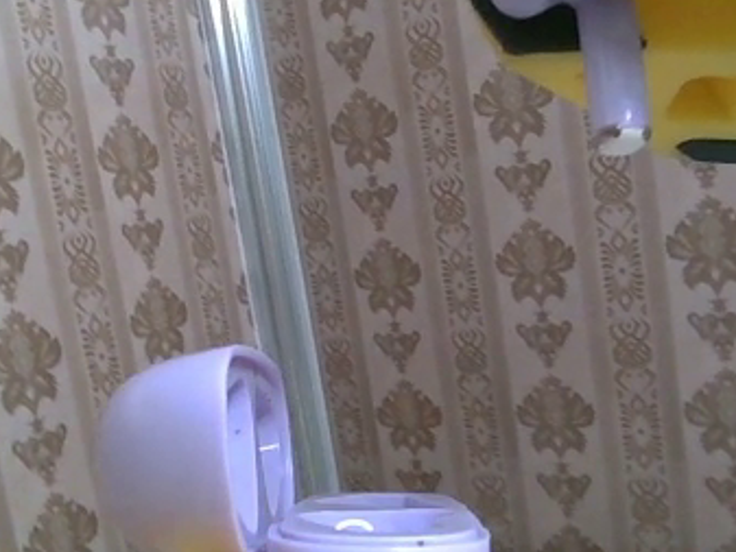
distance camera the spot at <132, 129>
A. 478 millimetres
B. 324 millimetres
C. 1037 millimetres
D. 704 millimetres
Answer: D
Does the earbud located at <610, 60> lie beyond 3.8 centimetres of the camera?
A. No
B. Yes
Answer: B
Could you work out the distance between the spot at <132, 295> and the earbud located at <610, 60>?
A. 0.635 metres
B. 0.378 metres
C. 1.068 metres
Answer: A
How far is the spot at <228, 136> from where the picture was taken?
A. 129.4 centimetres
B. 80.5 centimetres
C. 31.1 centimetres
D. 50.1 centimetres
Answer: B
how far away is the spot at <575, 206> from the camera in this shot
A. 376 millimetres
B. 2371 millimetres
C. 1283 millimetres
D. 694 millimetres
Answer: D
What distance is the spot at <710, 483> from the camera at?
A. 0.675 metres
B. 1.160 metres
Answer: A
